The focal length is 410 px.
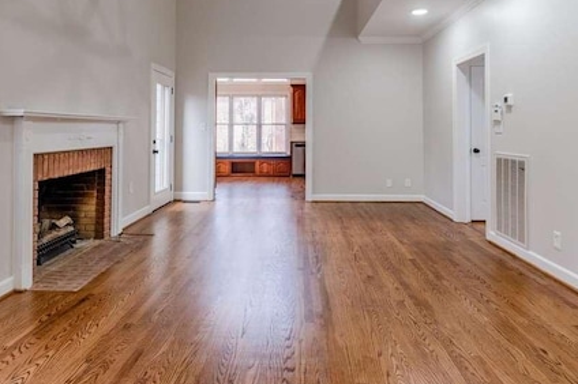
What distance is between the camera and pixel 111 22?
429cm

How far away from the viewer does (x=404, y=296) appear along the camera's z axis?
2859mm

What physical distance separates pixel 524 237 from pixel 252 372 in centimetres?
285

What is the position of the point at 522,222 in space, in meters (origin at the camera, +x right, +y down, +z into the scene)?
(2.10, 0.27, 3.65)

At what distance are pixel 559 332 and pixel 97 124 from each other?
4039 millimetres

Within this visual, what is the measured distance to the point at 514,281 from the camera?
3.14 meters

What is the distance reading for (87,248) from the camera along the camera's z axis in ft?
13.0

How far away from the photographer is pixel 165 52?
6057mm

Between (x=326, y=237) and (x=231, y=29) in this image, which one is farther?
(x=231, y=29)

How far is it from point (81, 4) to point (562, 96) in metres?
4.16

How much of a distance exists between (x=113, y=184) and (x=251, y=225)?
163 cm

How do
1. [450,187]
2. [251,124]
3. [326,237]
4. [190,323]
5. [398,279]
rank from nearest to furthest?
[190,323] → [398,279] → [326,237] → [450,187] → [251,124]

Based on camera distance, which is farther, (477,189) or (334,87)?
(334,87)

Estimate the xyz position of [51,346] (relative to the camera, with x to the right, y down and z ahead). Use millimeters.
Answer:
(-1227, 791, 2191)

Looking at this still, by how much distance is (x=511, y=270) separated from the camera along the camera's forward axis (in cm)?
340

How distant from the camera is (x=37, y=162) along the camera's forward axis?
3.11 m

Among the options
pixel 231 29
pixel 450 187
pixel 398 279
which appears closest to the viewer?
pixel 398 279

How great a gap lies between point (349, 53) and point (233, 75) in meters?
1.93

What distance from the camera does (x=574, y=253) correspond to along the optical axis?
2967 mm

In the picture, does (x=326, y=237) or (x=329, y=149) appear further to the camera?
(x=329, y=149)

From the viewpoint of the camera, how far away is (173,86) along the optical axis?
21.3ft

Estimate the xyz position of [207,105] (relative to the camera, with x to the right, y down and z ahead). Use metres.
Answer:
(-1.33, -1.43, 6.60)

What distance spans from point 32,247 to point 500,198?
413cm
